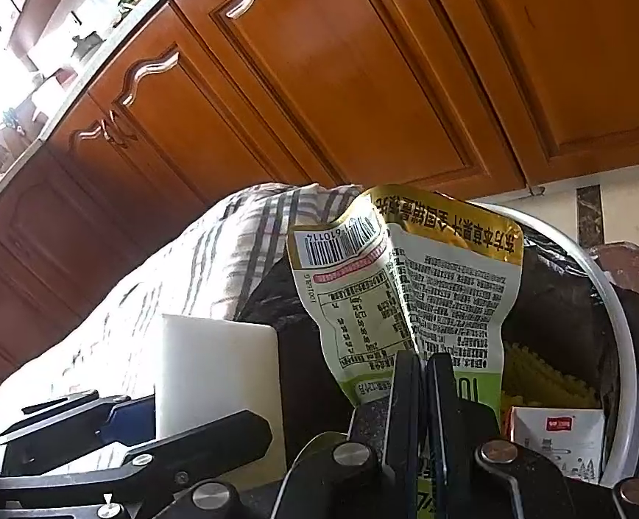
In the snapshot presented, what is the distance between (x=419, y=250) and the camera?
136mm

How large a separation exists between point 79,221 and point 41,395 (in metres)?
1.064

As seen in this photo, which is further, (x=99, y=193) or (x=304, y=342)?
(x=99, y=193)

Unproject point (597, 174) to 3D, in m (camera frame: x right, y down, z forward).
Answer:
(0.546, -0.169, 0.773)

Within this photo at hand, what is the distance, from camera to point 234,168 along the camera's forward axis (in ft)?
3.585

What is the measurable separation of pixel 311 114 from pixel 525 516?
883mm

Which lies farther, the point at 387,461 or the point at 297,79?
the point at 297,79

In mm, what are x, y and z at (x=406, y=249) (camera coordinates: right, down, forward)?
(26, -3, 135)

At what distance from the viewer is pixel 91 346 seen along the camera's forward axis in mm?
466

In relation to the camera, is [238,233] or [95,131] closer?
[238,233]

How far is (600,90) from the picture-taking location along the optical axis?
0.601 m

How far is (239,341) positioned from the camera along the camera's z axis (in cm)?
16.1

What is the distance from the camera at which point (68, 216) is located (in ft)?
4.560

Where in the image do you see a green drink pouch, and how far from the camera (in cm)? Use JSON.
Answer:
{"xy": [406, 286], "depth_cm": 13.2}

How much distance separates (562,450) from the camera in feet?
0.567

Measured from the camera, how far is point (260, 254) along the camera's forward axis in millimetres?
353

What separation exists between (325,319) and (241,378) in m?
0.040

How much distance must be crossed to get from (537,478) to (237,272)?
29.2 cm
